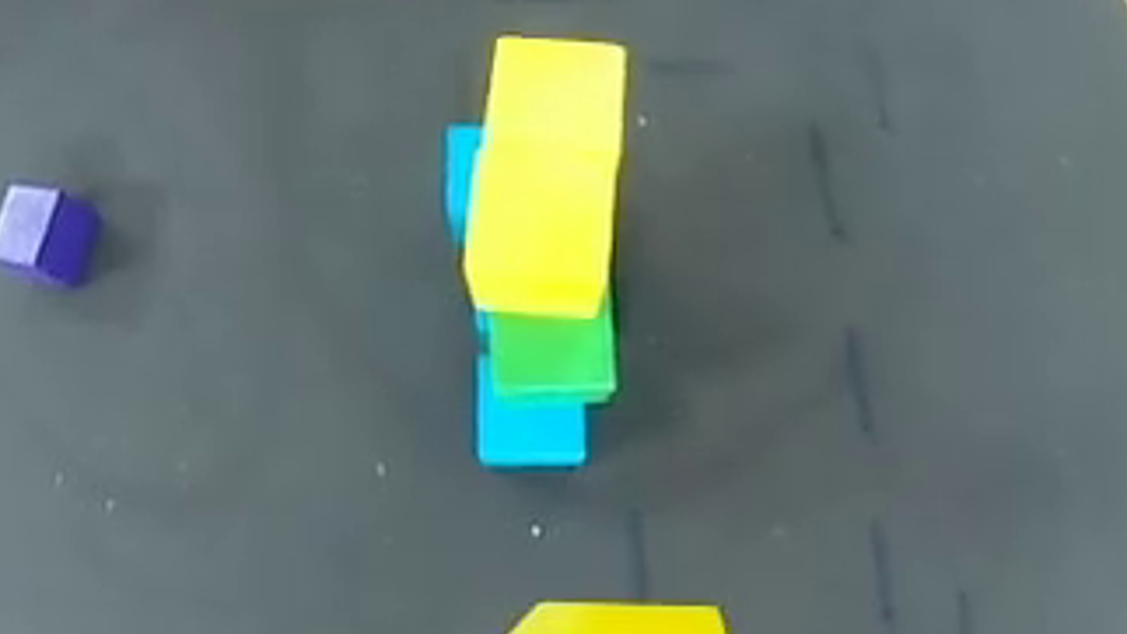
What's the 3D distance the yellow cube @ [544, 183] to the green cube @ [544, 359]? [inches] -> 1.7 inches or so.
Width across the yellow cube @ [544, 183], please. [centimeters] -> Something like 2.9 centimeters.
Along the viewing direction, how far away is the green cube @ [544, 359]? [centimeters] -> About 17.6 centimeters.
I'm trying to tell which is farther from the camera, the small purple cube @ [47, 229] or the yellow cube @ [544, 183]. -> The small purple cube is farther.
